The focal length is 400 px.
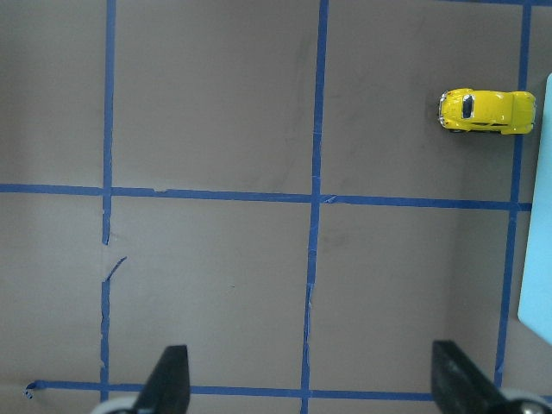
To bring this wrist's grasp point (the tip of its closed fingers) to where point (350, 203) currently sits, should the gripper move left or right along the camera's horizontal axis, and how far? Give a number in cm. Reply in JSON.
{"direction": "right", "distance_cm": 7.2}

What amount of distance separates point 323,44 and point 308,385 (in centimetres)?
41.0

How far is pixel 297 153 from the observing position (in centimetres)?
47.1

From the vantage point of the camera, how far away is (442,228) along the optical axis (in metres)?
0.479

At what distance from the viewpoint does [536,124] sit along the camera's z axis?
1.545 ft

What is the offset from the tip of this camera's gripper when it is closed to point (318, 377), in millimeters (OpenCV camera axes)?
(35, 153, 332)

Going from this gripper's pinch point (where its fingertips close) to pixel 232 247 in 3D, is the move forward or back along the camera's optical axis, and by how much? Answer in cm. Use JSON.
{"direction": "forward", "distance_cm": 31.9}

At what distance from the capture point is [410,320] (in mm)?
488

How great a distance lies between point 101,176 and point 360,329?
360 mm

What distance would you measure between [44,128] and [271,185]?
27.3 cm

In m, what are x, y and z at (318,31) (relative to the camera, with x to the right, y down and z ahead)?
(0.043, -0.200, 0.460)

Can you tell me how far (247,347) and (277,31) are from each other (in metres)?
0.377

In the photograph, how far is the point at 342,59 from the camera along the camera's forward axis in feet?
1.517

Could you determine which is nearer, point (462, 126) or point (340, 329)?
point (462, 126)

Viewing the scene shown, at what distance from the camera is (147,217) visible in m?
0.474

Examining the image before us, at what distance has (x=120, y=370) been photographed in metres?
0.488

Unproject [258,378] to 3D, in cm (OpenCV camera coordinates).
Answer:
(-2.8, 21.4, 49.1)

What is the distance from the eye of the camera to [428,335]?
48.9cm

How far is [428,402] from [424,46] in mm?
433

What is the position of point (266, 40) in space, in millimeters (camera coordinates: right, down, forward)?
(-17, -189, 460)

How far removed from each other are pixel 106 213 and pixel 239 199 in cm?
15.8

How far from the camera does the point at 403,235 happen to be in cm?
48.0

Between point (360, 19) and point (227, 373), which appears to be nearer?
point (360, 19)

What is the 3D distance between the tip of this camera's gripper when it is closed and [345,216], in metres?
0.327

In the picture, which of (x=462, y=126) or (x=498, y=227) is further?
(x=498, y=227)
